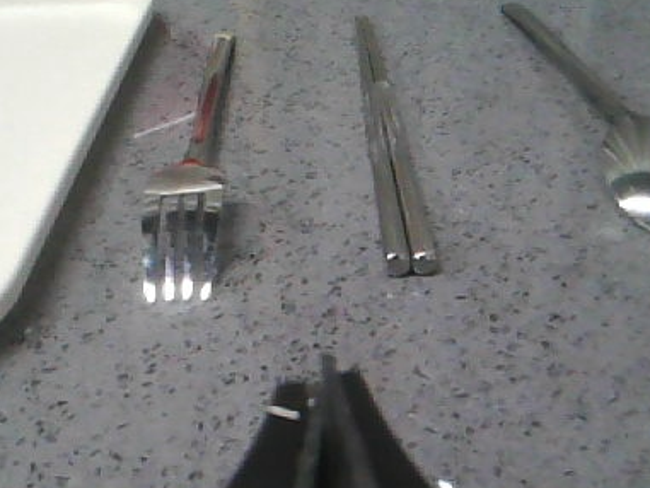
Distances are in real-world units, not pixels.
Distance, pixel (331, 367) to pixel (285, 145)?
roughly 11.6 centimetres
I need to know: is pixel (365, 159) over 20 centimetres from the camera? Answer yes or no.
yes
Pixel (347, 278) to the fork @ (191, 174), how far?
roughly 5.8 centimetres
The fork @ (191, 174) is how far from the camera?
roughly 24.8 centimetres
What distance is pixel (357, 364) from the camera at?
roughly 20.2 centimetres
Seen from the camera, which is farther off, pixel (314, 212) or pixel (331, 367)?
pixel (314, 212)
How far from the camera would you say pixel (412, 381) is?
roughly 19.7 centimetres
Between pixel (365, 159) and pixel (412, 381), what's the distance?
roughly 10.3 centimetres
